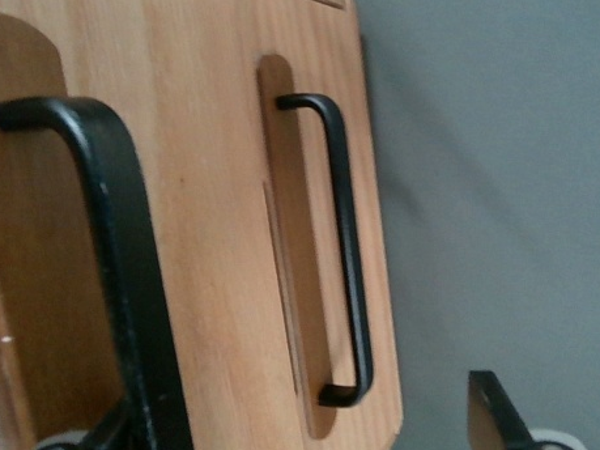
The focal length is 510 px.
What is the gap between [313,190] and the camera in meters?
0.28

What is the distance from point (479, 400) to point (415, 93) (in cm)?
27.3

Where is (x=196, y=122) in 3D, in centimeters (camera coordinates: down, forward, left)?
(-4.1, 20.5, 4.1)

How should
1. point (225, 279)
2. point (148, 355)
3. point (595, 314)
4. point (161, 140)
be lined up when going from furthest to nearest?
point (595, 314), point (225, 279), point (161, 140), point (148, 355)

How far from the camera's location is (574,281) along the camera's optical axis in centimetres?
32.7

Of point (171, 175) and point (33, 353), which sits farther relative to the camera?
point (171, 175)

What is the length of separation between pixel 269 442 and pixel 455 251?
0.646 ft

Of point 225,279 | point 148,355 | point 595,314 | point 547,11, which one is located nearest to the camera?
point 148,355

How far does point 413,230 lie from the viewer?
0.38 m

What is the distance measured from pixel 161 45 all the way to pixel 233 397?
14.4 centimetres

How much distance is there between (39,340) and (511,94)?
29.9cm

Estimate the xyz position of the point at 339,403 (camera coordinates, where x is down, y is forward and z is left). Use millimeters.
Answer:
(97, 277, -22)

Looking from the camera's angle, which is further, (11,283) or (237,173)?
(237,173)

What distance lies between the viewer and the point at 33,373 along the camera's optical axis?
139 mm

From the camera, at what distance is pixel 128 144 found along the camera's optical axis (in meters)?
0.12

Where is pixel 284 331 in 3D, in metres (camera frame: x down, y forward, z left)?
(0.053, 0.256, 0.007)

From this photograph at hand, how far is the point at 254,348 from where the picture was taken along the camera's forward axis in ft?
0.77

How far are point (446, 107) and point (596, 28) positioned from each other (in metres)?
0.10

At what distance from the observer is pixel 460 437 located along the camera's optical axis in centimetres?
39.8

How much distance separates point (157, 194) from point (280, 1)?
141 mm

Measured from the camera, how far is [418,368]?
403mm

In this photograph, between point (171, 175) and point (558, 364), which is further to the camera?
point (558, 364)

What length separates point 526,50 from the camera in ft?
1.01
